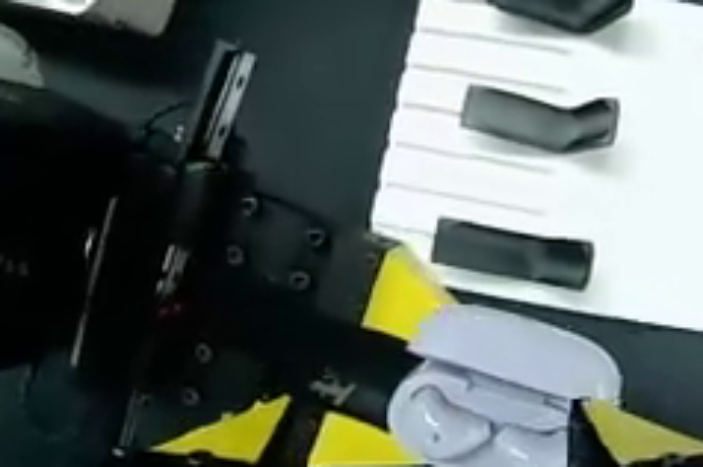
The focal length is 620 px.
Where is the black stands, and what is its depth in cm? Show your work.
Position in the image: (542, 116)
Edges: (461, 112), (617, 129)
Size in the image = √((617 − 461)² + (129 − 112)²) = 157 px
Actual size ≈ 6.9 cm
Distance from the camera = focal length × actual size / size in the image = 620 × 6.9 / 157 = 27.2 cm
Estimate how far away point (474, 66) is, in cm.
30.4
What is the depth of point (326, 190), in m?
0.31
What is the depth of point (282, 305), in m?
0.16
